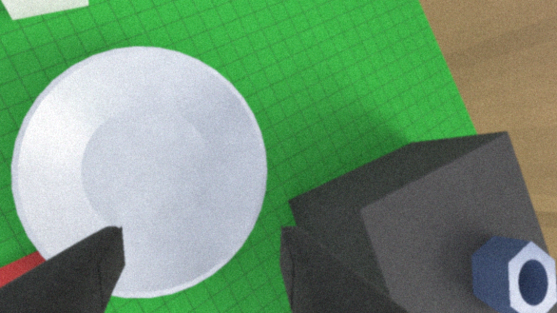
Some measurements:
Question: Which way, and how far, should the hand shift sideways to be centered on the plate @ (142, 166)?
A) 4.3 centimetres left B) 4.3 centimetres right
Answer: A)

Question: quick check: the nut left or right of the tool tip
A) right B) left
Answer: A)

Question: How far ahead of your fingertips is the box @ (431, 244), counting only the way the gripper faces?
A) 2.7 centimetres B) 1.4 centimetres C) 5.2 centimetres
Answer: C)

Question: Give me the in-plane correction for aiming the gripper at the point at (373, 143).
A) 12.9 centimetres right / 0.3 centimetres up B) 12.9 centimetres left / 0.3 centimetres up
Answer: A)

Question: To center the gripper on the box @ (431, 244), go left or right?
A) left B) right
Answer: B)

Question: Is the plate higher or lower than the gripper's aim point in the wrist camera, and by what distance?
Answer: 0.5 centimetres up

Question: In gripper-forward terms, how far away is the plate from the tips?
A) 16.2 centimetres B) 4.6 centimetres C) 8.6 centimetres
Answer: C)

